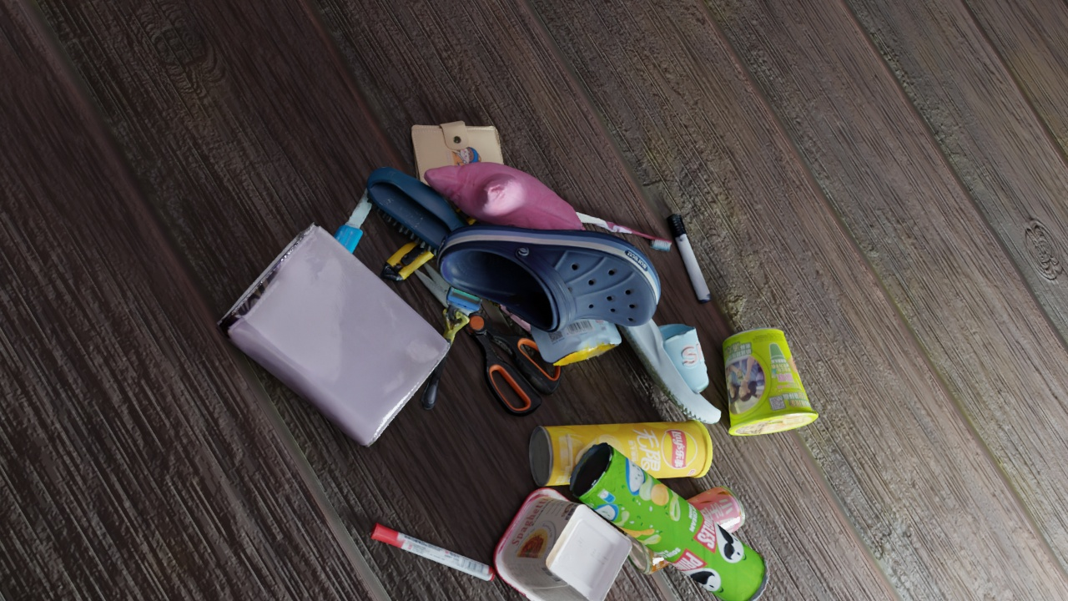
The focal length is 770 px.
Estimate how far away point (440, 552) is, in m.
0.829
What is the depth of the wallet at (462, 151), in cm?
96.8
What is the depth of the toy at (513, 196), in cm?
86.7
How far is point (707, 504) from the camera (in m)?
0.897
